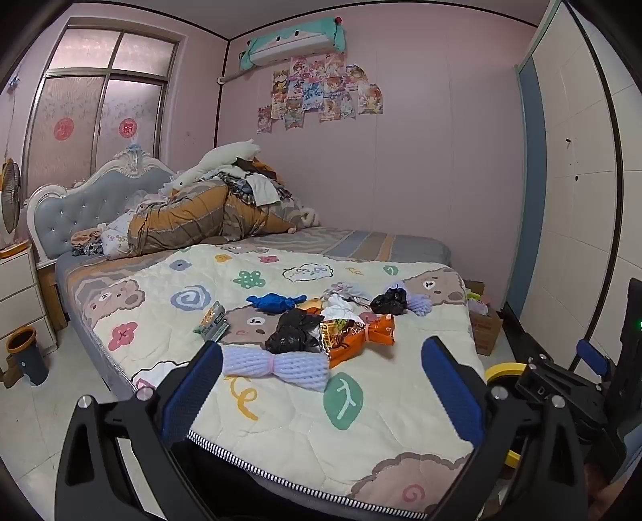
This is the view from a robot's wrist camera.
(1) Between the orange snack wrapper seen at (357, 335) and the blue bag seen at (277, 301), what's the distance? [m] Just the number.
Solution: 0.21
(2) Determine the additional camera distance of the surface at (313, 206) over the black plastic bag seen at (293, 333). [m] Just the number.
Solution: 1.70
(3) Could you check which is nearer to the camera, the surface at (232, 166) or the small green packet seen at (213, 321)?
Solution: small green packet seen at (213, 321)
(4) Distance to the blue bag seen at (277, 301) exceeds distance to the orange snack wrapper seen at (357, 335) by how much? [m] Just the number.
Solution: 0.14
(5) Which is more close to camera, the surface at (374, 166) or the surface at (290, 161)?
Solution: surface at (374, 166)
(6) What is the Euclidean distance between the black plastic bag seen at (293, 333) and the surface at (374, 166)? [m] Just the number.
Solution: 1.73
